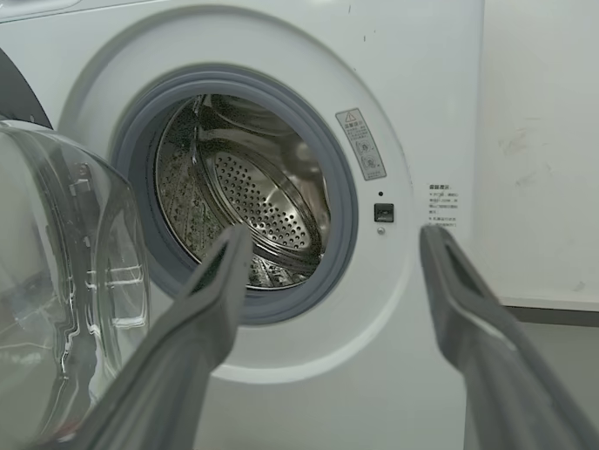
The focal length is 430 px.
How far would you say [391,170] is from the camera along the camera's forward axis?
46.7 centimetres

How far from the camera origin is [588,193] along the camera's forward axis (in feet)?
3.06

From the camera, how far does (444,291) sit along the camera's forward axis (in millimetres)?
86

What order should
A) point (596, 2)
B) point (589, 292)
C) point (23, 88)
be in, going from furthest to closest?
point (589, 292)
point (596, 2)
point (23, 88)

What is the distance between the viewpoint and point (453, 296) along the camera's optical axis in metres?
0.08

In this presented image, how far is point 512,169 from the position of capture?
3.177ft

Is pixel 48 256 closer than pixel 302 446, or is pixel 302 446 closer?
pixel 48 256

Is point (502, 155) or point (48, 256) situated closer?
point (48, 256)

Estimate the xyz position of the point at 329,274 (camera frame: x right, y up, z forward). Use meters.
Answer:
(0.037, -0.061, 0.537)

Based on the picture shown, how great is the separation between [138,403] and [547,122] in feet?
3.45

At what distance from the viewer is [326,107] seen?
1.542 ft

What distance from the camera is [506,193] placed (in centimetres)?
99.0

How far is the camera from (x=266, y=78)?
483 millimetres

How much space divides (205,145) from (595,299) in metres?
1.00

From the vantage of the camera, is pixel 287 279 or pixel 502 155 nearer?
pixel 287 279

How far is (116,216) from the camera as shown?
444mm

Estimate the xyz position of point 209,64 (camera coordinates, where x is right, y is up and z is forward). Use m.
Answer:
(-0.104, 0.185, 0.495)

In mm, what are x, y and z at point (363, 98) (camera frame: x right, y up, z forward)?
(67, 135, 449)

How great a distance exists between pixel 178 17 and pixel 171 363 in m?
0.49

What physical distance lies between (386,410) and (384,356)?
0.09m

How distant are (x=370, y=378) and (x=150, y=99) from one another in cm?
44.6

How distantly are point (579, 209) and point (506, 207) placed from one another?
0.16 meters

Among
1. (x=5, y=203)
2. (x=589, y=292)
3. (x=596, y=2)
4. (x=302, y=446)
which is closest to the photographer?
(x=5, y=203)
